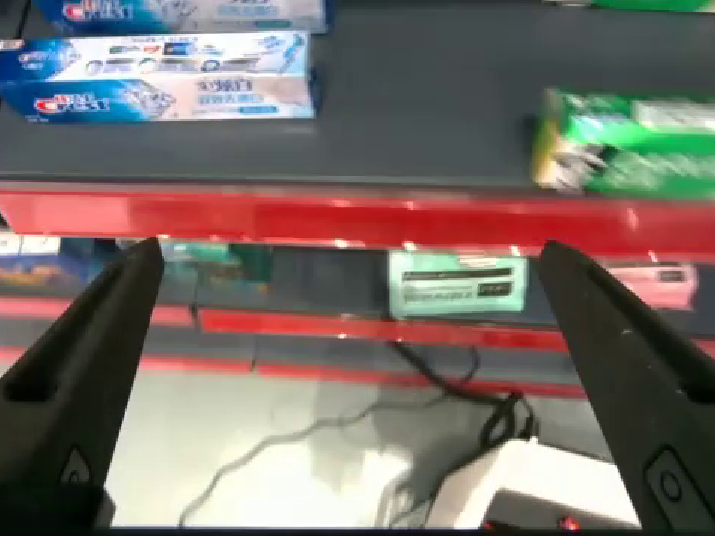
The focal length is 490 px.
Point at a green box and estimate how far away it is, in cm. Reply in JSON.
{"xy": [642, 146], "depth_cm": 23.7}
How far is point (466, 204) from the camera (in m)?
0.284
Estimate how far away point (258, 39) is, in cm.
28.0
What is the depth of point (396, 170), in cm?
28.9
